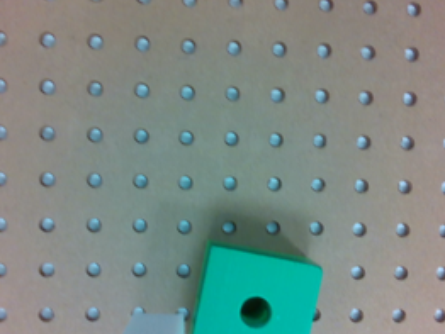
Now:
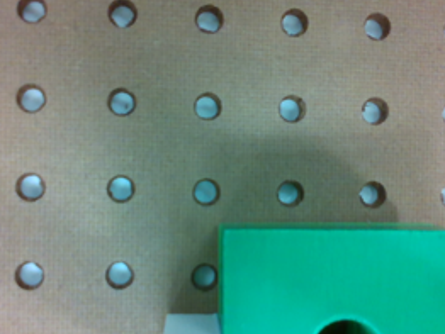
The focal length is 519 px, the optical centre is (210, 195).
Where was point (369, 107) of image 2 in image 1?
[271, 181]
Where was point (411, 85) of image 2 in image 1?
[294, 170]
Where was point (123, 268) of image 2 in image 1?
[140, 266]
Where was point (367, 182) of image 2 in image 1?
[270, 221]
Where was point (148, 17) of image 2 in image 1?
[154, 137]
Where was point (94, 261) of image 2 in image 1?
[126, 263]
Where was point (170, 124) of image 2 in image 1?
[165, 192]
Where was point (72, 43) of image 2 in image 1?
[115, 151]
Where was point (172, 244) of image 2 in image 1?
[166, 254]
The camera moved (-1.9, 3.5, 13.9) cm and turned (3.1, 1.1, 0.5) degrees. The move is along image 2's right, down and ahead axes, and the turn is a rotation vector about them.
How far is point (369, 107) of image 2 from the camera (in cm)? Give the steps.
Match in image 1: (271, 181)
Lens distortion: small
Corrected for the turn = (271, 181) rotated by (-3.1, -1.1, -0.5) degrees = (261, 209)
Parallax in x = 261 − 369 = -108 px
Pixels from centre = 261 − 210 = 51 px
Depth = (focal length × move right − pixels from centre × move ahead) ÷ parallax = (519 × (-1.9) − 51 × 13.9) ÷ (-108) = (-986.1 − 708.9) ÷ (-108) = -1695 ÷ (-108) = 15.7 cm
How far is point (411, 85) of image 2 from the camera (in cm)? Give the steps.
Match in image 1: (294, 170)
Lens distortion: small
Corrected for the turn = (294, 170) rotated by (-3.1, -1.1, -0.5) degrees = (284, 197)
Parallax in x = 284 − 411 = -127 px
Pixels from centre = 284 − 210 = 74 px
Depth = (focal length × move right − pixels from centre × move ahead) ÷ parallax = (519 × (-1.9) − 74 × 13.9) ÷ (-127) = (-986.1 − 1028.6) ÷ (-127) = -2014.7 ÷ (-127) = 15.9 cm
